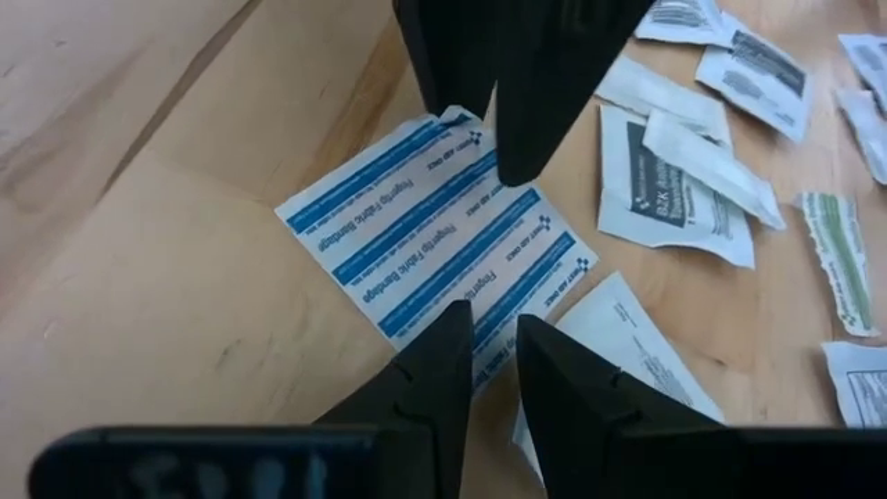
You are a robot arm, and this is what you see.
Query: Along the approach axis only, how far from the fingertips to the blue-striped strip seen at (460,264)? Reply in plain English.
Result: 11 mm more.
Query: Along the approach axis only, how far from the fingertips to the white antiseptic packet seen at (663,209)? Reply in plain English.
Result: 41 mm more.
Query: Looking at the image, how far left or right of the fingertips is the white antiseptic packet seen at (663,209)? Reply in plain English.
Result: Something like 58 mm to the right.
Query: Tell me whether the white antiseptic packet seen at (663,209) is above or below the gripper axis in the wrist view, and how far. Reply in plain English.
Result: I'd say 20 mm up.
